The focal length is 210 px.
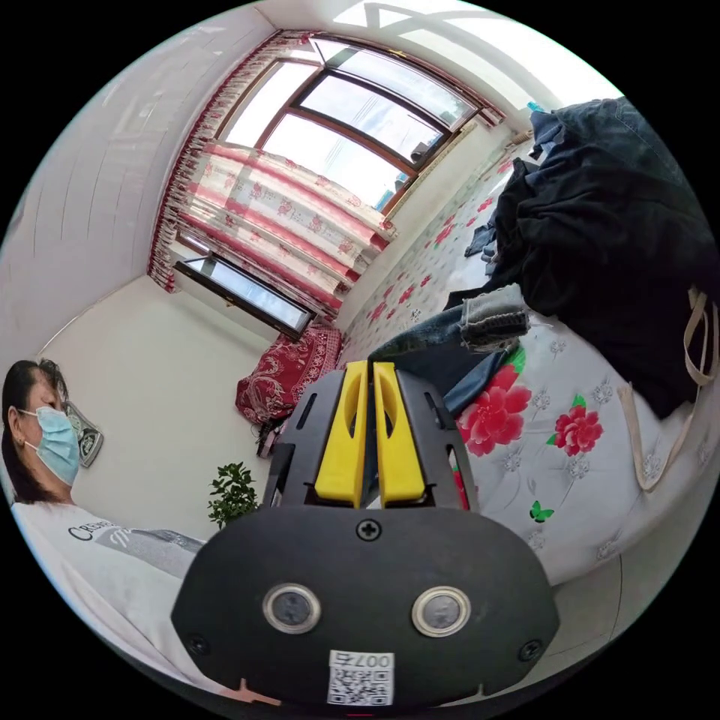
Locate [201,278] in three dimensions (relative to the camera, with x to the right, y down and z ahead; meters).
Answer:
(-2.040, -1.120, 2.100)

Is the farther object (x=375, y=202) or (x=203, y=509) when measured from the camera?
(x=375, y=202)

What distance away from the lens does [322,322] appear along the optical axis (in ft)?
9.65

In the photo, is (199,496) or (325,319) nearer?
(199,496)

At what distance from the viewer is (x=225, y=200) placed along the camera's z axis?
175.3 cm

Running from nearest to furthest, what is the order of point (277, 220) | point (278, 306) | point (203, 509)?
point (203, 509)
point (277, 220)
point (278, 306)

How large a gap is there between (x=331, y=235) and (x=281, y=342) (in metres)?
1.45

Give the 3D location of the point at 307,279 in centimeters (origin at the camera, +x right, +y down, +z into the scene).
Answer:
(-67.7, -111.2, 251.6)

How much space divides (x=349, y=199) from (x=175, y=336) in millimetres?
2867

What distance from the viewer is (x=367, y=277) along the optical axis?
100.72 inches

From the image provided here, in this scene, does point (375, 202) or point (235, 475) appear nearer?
point (235, 475)

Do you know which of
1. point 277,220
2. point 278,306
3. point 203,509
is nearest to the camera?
point 203,509

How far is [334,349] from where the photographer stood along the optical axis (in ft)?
9.01

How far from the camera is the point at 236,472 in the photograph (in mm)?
1486

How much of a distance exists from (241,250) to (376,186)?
6.258 ft

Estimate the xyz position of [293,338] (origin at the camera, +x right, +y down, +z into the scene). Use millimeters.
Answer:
(-859, -354, 2602)

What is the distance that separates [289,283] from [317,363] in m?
1.13

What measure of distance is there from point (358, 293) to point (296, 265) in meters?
0.88

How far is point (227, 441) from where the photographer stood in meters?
2.01

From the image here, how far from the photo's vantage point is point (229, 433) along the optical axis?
207.2 centimetres

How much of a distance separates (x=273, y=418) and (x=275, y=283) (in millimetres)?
1731

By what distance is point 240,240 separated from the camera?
7.041 feet

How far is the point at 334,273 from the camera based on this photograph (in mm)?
2456
